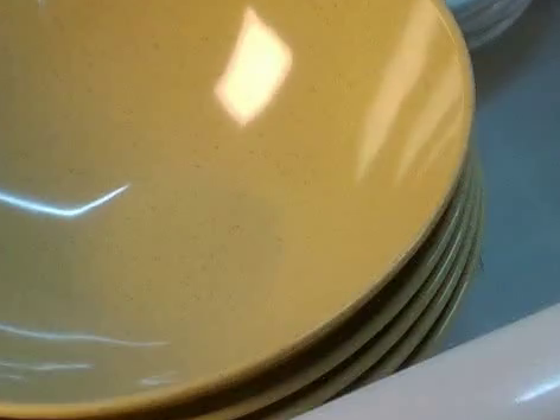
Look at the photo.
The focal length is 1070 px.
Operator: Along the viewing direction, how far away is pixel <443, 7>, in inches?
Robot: It's roughly 13.9 inches from the lens.
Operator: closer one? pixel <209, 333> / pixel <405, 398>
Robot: The nearer one is pixel <405, 398>.
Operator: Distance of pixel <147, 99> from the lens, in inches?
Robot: That's 16.9 inches.
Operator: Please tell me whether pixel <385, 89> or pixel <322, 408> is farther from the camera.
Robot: Pixel <385, 89>.
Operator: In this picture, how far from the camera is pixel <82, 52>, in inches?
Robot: About 16.7 inches.
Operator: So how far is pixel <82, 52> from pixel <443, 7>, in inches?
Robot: ~5.9 inches
